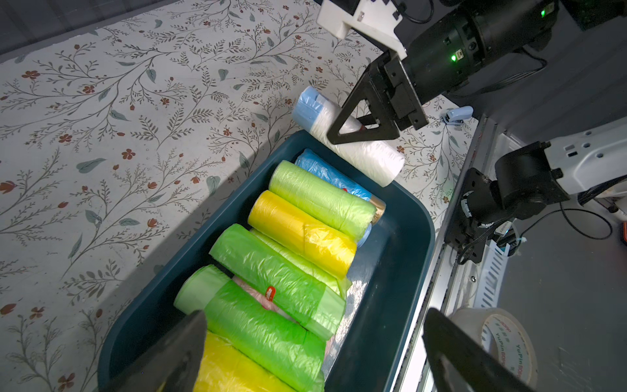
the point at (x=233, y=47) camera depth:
459 mm
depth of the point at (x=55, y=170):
287 mm
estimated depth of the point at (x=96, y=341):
233 mm
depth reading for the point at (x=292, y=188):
270 mm
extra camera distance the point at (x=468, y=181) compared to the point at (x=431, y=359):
375 mm
